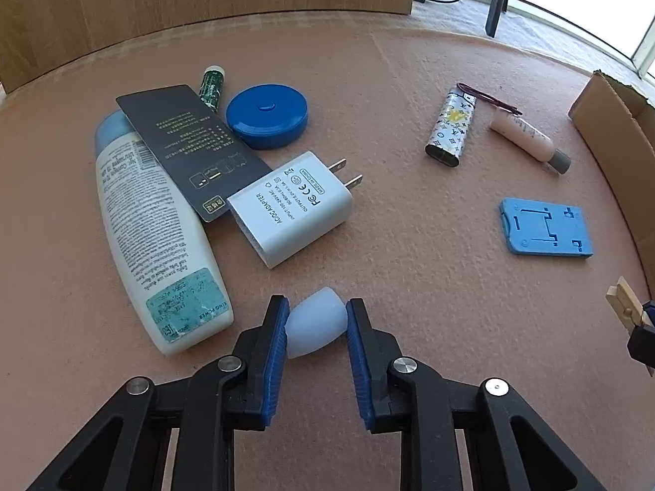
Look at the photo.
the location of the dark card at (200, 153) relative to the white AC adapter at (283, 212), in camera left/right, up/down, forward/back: 47 mm left, 32 mm up and 21 mm forward
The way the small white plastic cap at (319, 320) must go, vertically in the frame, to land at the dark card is up.
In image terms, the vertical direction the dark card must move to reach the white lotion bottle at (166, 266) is down.
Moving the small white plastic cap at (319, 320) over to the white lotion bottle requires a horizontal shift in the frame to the left.
